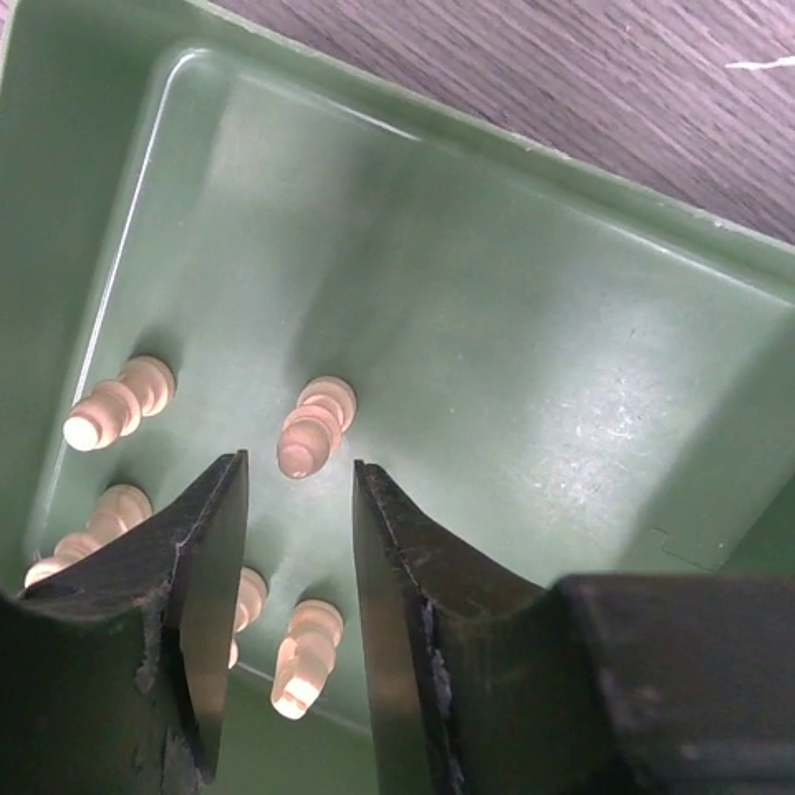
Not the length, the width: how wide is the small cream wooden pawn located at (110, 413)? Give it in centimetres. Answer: The small cream wooden pawn located at (110, 413): about 1.4 centimetres.
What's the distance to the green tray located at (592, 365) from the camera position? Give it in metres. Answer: I'd estimate 0.165 metres.
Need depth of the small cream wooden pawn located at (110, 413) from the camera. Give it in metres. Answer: Around 0.157 metres.
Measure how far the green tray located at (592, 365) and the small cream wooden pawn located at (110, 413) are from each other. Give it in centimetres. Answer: Roughly 12.1 centimetres.
